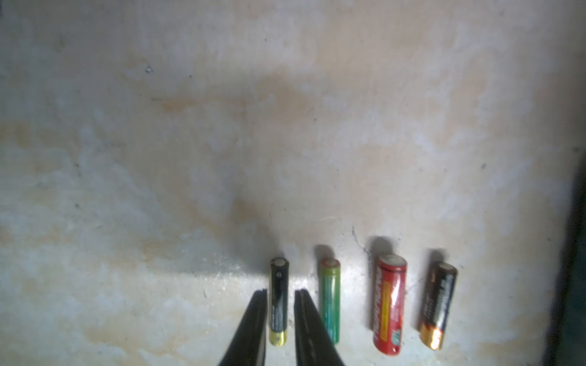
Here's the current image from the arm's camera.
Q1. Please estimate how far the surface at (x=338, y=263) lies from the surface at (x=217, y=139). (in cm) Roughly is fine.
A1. About 9 centimeters.

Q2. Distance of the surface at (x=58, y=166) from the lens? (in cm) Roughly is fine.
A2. Around 11 centimeters.

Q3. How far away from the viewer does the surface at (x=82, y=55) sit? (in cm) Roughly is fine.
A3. 10 centimeters from the camera.

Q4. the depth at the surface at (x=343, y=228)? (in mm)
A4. 108 millimeters.

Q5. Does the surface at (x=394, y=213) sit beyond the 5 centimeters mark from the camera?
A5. Yep

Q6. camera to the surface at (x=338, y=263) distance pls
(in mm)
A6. Approximately 106 millimeters.

